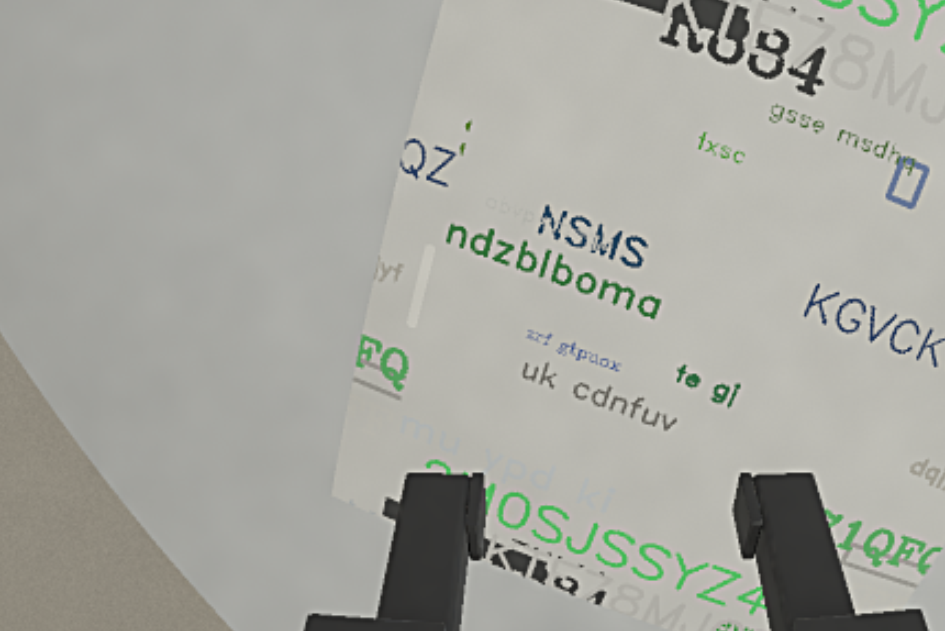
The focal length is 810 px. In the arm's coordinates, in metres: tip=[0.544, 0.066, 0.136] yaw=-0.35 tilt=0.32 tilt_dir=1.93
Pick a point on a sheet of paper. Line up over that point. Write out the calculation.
Sheet of paper: at (761, 168)
Where the gripper would land: (659, 338)
Offset right in the picture ≈ 0.027 m
Offset up in the picture ≈ 0.054 m
Picture right, in the arm's axes = (cos(yaw), sin(yaw)) = (cos(-0.35), sin(-0.35)) = (0.939, -0.343)
Picture up, in the arm's axes = (-sin(yaw), cos(yaw)) = (0.343, 0.939)
Move = offset right * picture right + offset up * picture up = 0.027 * (0.939, -0.343) + 0.054 * (0.343, 0.939) = (0.044, 0.041) m
Goal = tip + move = (0.544, 0.066) + (0.044, 0.041) = (0.588, 0.107) m
Length of the move = sqrt(0.044^2 + 0.041^2) = 0.060 m
Already lined up (within 0.02 m)? 0.060 >= 0.02, so no
